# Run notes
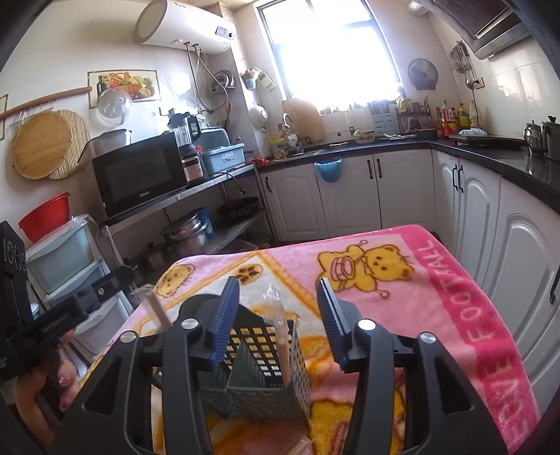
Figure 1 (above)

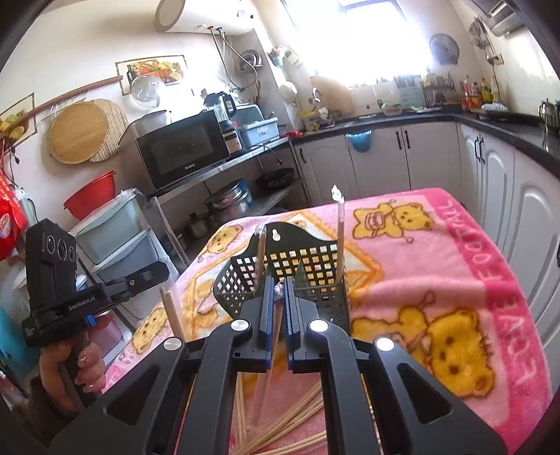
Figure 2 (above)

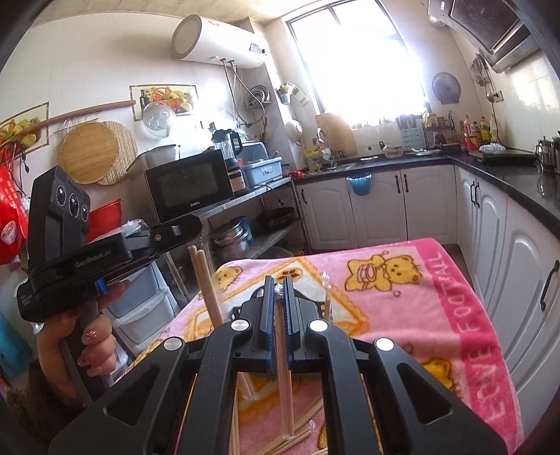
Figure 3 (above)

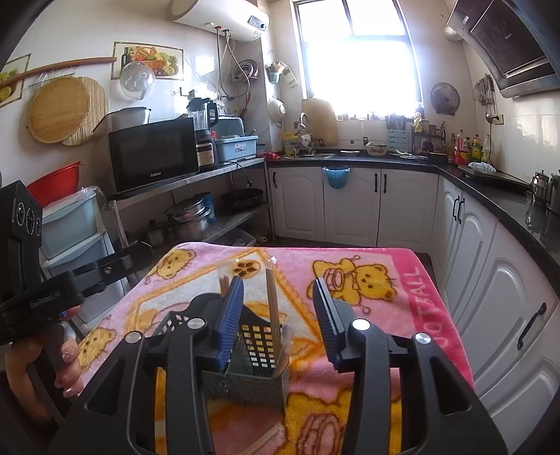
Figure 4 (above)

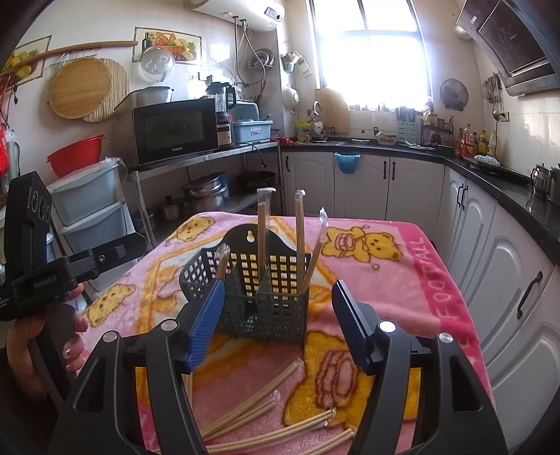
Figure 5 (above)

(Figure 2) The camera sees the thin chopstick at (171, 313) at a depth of 178 millimeters.
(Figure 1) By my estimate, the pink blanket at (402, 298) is 313 millimeters from the camera.
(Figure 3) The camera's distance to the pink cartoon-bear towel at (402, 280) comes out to 456 millimeters.
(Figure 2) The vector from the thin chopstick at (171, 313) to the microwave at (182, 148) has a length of 850 millimeters.
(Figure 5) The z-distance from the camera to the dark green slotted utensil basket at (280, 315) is 259 millimeters.
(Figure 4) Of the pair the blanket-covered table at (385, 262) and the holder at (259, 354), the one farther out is the blanket-covered table.
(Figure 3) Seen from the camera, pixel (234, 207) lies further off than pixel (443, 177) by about 595 millimeters.
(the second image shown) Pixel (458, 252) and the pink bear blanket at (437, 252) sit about 46 millimeters from each other.
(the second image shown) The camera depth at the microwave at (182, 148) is 830 millimeters.
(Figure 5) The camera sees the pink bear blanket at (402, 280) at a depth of 380 millimeters.
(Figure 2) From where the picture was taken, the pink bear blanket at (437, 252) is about 324 millimeters away.
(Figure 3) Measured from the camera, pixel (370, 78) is 1550 millimeters away.
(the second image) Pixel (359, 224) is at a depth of 513 millimeters.
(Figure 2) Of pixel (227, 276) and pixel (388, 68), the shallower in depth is pixel (227, 276).
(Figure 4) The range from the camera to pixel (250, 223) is 1785 millimeters.
